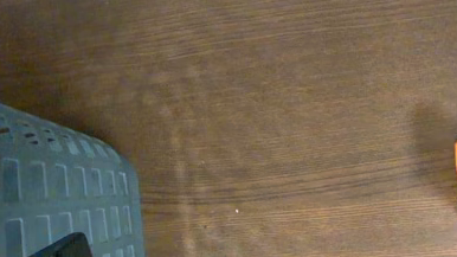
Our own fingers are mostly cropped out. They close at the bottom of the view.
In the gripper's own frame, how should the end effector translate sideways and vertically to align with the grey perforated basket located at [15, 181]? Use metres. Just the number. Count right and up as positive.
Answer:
(-0.16, -0.06)
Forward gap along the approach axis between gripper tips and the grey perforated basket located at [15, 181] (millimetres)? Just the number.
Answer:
112
